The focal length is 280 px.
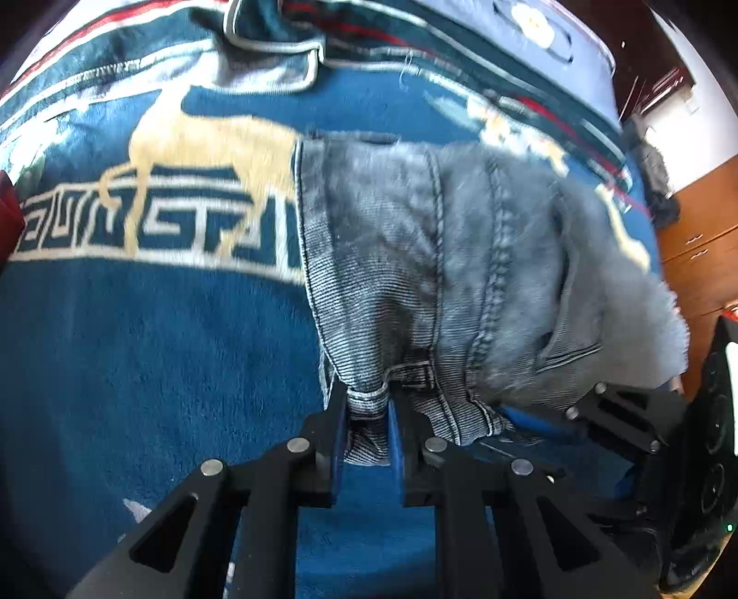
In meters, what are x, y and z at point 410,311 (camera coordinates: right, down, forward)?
(0.019, -0.002, 0.114)

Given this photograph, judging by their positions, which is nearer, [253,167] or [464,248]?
[464,248]

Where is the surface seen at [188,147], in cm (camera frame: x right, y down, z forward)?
(-12.1, -11.7, 14.2)

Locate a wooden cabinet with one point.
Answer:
(697, 258)

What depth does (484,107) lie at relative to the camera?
0.244 meters

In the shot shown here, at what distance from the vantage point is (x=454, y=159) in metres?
0.124

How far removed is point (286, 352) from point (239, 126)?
167 millimetres

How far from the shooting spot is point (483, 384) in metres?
0.133

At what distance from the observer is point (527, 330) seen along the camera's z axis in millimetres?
131

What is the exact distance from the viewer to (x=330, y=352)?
0.106m

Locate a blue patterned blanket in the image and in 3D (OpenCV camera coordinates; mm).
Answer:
(139, 346), at (-114, 15, 110)

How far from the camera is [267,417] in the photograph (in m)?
0.125

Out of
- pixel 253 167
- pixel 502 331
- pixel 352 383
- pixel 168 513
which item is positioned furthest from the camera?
pixel 253 167

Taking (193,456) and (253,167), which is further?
(253,167)

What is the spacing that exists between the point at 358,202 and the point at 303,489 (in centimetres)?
10.7

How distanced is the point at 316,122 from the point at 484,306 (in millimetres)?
179

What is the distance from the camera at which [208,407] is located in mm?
117

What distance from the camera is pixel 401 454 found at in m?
0.075

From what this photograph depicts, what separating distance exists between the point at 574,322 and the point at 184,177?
25.5cm
